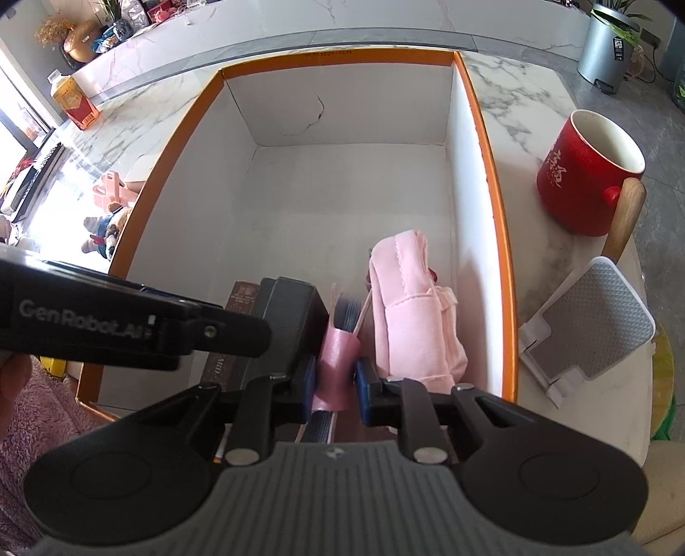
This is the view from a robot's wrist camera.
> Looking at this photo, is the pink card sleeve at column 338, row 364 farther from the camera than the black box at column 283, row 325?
Nope
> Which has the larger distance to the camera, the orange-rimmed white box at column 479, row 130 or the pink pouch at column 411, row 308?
orange-rimmed white box
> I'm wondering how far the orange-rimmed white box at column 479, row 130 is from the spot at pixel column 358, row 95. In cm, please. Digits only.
14.7
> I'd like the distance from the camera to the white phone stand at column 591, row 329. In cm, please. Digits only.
16.3
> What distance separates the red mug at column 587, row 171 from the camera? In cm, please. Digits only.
19.3
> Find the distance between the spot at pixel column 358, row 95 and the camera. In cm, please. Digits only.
26.5
